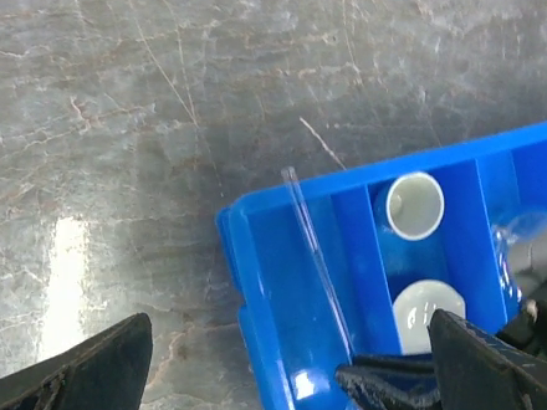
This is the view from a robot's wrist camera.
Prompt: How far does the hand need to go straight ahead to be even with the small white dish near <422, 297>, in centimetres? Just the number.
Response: 12.8

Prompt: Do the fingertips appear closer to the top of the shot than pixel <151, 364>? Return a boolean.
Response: True

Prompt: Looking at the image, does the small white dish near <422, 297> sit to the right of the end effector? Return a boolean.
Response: True

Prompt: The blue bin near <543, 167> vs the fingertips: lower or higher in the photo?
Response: Higher

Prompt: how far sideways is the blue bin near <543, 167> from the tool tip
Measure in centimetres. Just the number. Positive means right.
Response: 19.6

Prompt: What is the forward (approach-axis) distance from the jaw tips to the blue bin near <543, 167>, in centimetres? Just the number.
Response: 21.6

